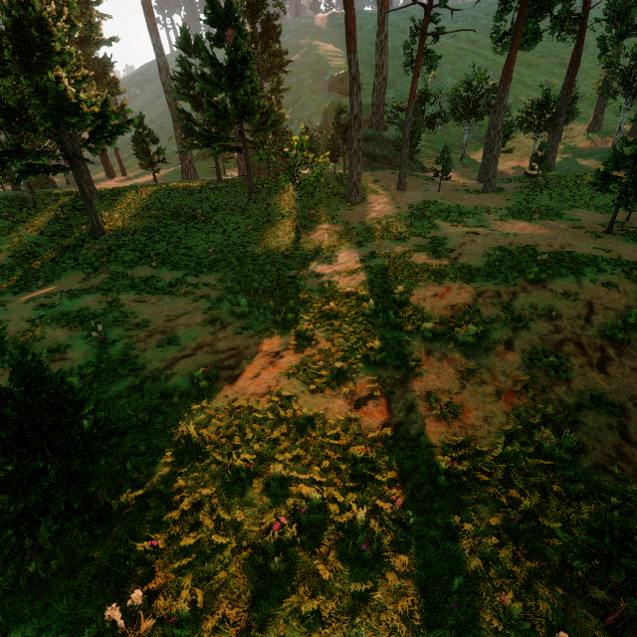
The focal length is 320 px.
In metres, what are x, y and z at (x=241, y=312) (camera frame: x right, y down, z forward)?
(-2.76, -0.23, 11.39)

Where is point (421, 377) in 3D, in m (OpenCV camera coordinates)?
(2.59, 1.49, 8.00)

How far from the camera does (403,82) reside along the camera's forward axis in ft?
177

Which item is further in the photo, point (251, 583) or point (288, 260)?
point (288, 260)

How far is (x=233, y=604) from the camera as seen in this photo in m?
4.16

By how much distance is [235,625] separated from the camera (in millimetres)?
3955

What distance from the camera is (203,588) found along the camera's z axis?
14.1ft

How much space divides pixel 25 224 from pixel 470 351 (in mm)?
27049

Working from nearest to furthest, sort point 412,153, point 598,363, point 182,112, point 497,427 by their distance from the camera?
point 497,427 → point 598,363 → point 182,112 → point 412,153

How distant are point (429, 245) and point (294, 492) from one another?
48.9 feet

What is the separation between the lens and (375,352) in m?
8.50

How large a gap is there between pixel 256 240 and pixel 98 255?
28.7 feet

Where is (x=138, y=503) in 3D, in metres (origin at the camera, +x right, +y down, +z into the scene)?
(-3.10, 3.19, 5.50)

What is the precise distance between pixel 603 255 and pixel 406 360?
11857 millimetres

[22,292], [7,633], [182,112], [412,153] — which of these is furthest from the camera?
[412,153]

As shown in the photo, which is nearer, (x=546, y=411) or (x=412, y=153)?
(x=546, y=411)

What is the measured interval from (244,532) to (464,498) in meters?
3.60

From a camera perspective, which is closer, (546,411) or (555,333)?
(546,411)

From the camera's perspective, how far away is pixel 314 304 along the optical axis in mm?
11797

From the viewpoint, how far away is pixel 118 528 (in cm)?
511

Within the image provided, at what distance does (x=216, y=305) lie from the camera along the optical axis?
12.2 m

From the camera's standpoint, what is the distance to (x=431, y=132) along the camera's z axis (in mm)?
46750

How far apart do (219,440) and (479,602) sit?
4966mm
